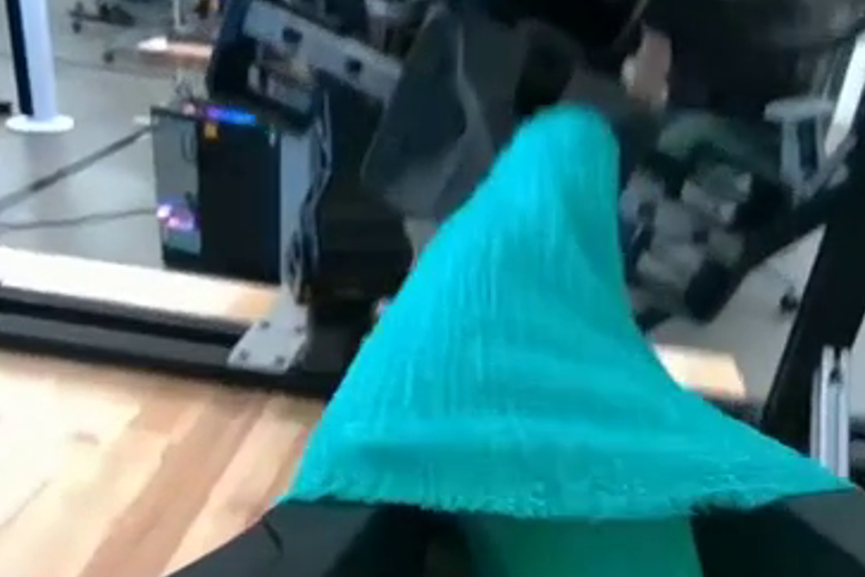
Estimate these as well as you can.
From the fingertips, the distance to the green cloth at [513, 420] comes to 25 mm.
